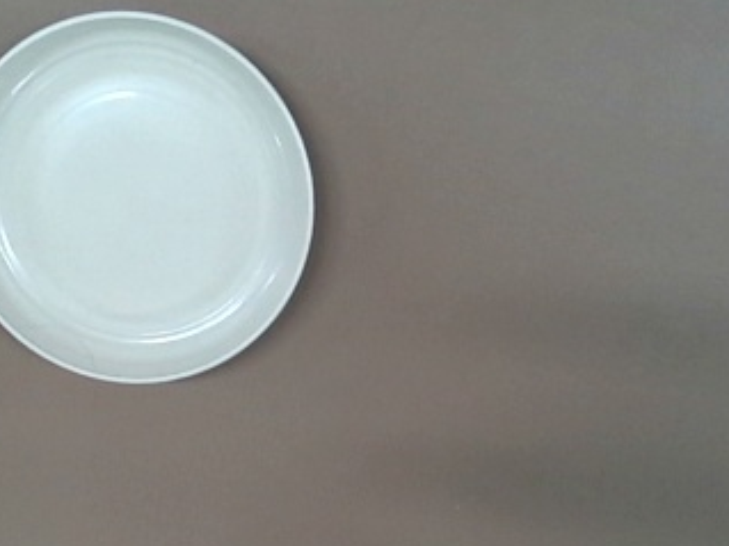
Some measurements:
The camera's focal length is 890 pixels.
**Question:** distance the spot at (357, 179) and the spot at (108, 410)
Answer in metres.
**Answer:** approx. 0.203 meters

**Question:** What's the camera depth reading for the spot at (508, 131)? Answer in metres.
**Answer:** approx. 0.503 meters

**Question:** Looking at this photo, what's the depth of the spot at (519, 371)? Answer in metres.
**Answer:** approx. 0.534 meters

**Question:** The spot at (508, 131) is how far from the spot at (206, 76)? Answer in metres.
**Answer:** approx. 0.164 meters

